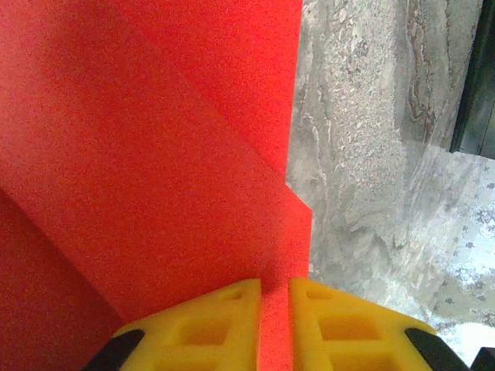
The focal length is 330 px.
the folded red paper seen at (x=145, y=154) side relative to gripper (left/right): Left
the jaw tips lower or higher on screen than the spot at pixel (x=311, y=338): Higher
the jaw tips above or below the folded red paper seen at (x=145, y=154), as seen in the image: Below
